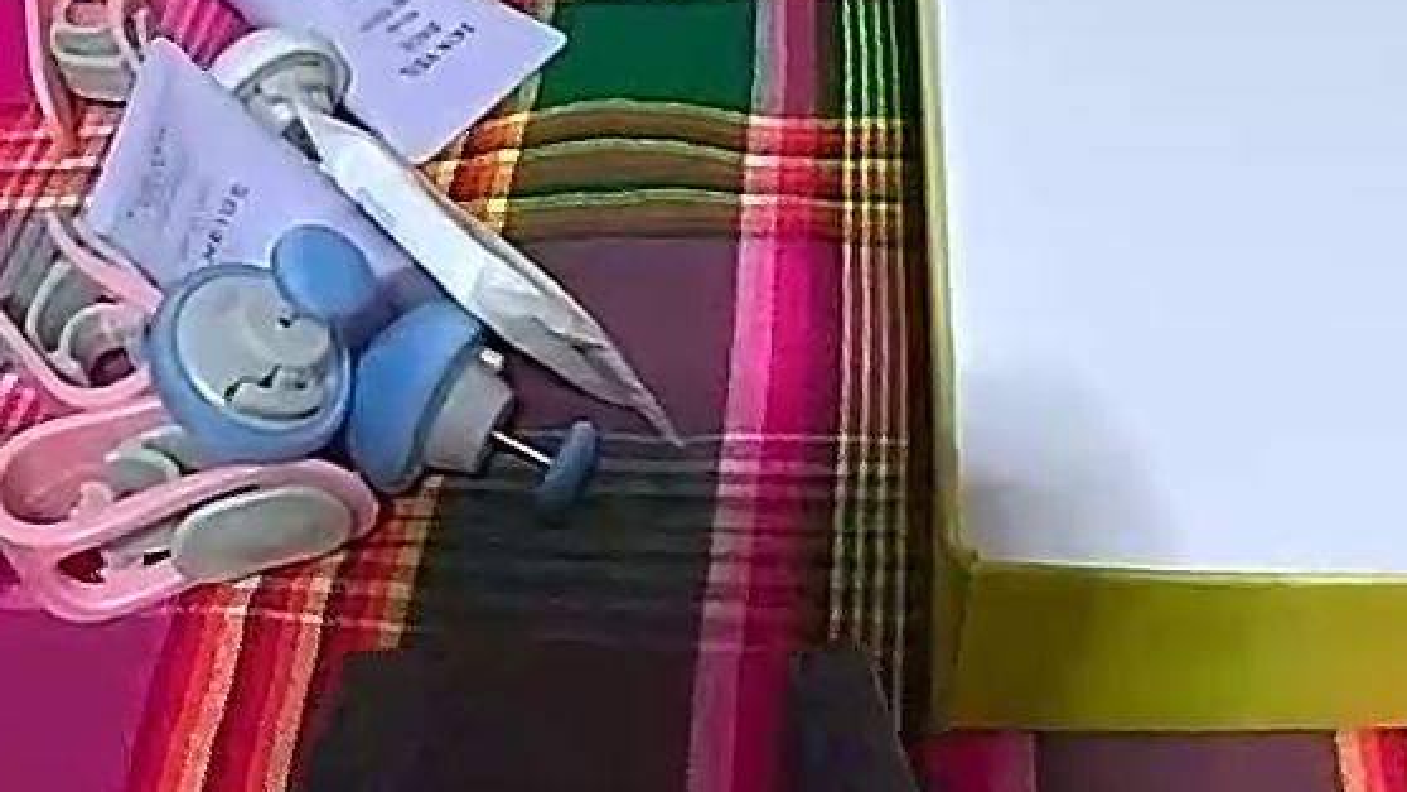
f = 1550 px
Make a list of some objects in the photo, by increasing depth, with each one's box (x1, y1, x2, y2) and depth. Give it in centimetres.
- blue plastic toy: [139, 262, 353, 469]; 18.0 cm
- blue plastic toy: [345, 295, 600, 515]; 18.8 cm
- white tube: [295, 108, 678, 444]; 19.0 cm

